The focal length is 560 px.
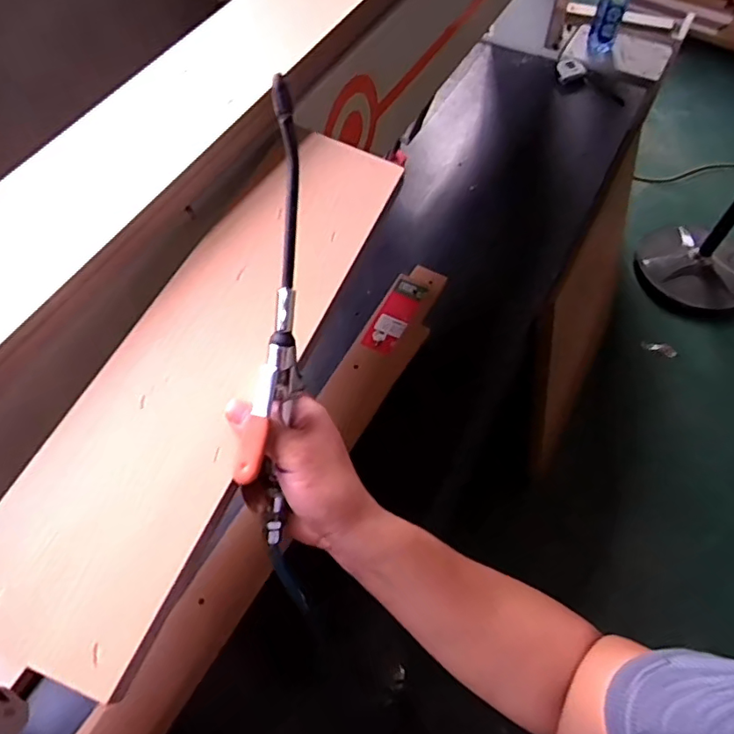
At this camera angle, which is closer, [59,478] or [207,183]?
[59,478]

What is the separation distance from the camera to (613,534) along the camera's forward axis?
1.589 metres

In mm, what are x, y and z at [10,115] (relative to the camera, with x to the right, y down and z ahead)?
(-982, -694, 1551)

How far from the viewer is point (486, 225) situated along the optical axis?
122.6cm

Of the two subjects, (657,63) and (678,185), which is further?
(678,185)

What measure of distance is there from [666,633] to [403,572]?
1.477 metres

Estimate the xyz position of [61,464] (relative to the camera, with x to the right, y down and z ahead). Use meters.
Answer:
(-0.202, 0.064, 0.372)

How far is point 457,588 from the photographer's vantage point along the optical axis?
1.365 feet

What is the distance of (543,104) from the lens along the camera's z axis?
151.8cm

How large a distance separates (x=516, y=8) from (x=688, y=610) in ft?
5.426

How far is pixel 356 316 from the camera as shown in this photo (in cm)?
105.9

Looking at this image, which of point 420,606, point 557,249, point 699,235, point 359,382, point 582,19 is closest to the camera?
point 420,606

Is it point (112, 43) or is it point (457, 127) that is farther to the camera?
point (112, 43)

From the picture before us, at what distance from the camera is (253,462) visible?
1.241ft

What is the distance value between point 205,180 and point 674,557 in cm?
155.9

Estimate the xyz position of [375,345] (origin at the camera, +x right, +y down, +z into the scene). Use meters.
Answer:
(0.013, -0.034, 0.880)

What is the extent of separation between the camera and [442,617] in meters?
0.414

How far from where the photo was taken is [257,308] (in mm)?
451

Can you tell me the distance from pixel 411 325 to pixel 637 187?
209.8 cm

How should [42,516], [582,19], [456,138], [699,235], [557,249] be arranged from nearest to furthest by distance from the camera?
1. [42,516]
2. [557,249]
3. [456,138]
4. [582,19]
5. [699,235]

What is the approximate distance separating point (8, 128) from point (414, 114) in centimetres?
118.0

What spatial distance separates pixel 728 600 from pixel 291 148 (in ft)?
5.394

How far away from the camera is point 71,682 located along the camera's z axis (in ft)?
1.039
